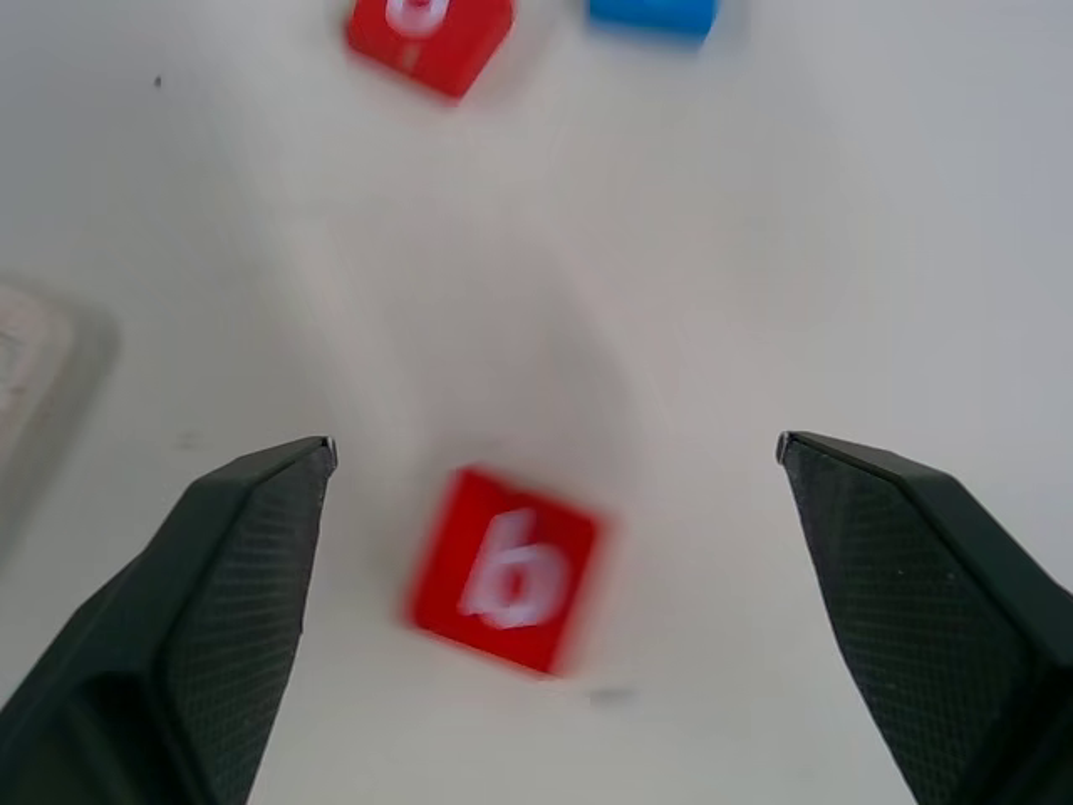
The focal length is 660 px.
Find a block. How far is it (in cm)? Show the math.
Position in the image: (438, 42)
Edges: (354, 49), (495, 49)
Apparent span = 495 - 354 = 141 px
Physical span ≈ 3.8 cm
Depth = focal length × physical span / apparent span = 660 × 3.8 / 141 = 17.8 cm
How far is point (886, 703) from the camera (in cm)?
7.6
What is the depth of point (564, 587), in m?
0.14
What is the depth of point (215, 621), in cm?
6.4
